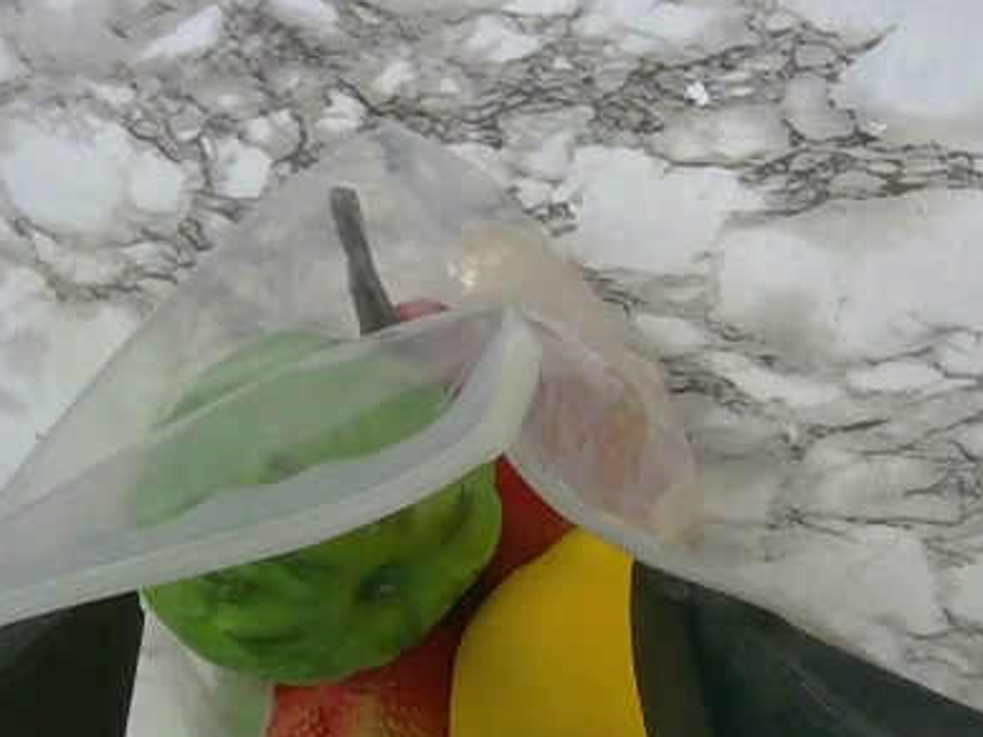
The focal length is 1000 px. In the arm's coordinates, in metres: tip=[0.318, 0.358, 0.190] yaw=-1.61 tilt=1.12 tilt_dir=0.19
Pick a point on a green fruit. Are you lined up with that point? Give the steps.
Green fruit: pixel (333, 609)
Spot straight below the gripper: (538, 600)
Error right in the image ≈ -0.034 m
Error up in the image ≈ -0.002 m
Image right, in the arm's axes = (cos(yaw), sin(yaw)) = (cos(-1.61), sin(-1.61)) = (-0.039, -0.999)
Image up, in the arm's axes = (-sin(yaw), cos(yaw)) = (0.999, -0.039)
Move = error right × image right + error up × image up = -0.034 × (-0.039, -0.999) + (-0.002) × (0.999, -0.039) = (-0.001, 0.034) m
Target = tip + move = (0.318, 0.358) + (-0.001, 0.034) = (0.317, 0.392) m
Length of the move = √((-0.001)² + 0.034²) = 0.034 m
Lined up (within 0.02 m)? 0.034 ≥ 0.02, so no
